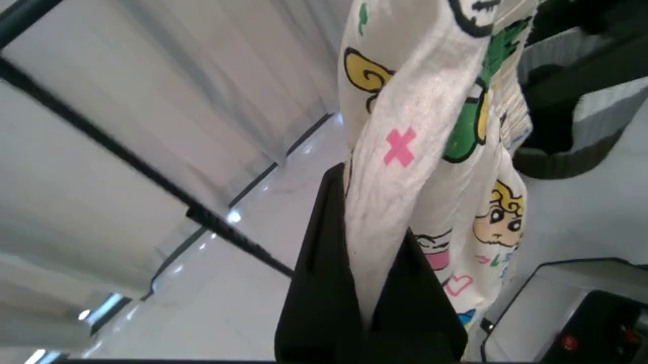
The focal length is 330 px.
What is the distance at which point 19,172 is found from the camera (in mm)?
1118

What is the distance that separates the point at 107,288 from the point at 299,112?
1.203m

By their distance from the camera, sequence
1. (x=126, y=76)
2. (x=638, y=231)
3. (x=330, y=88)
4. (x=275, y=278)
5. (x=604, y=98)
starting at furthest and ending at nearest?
1. (x=330, y=88)
2. (x=275, y=278)
3. (x=126, y=76)
4. (x=638, y=231)
5. (x=604, y=98)

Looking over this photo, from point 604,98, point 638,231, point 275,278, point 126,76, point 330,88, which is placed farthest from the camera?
point 330,88

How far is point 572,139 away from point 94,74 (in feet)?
4.832

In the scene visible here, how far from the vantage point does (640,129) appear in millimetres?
1076

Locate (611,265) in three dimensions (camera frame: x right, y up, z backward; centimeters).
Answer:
(63.5, -18.0, -71.3)

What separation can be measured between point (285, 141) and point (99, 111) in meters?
0.805

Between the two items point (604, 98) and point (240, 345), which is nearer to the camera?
point (604, 98)

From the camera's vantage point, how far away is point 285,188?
1.618 meters

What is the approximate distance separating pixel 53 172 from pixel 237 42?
0.841 m

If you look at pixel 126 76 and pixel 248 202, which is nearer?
pixel 126 76

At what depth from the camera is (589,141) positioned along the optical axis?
0.937 m

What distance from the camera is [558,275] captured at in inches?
29.22

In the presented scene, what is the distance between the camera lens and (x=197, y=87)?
1325mm

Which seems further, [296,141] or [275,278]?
[296,141]

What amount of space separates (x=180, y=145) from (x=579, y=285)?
142.6 cm

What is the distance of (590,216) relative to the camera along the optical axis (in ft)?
3.297

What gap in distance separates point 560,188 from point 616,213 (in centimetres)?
15.7

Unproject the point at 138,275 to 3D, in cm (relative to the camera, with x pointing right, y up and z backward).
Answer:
(-89.0, -44.6, -157.4)

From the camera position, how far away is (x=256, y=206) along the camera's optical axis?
163.5 centimetres

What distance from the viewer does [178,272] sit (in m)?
1.619

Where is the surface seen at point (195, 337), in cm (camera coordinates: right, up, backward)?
(-53.2, -64.9, -137.3)
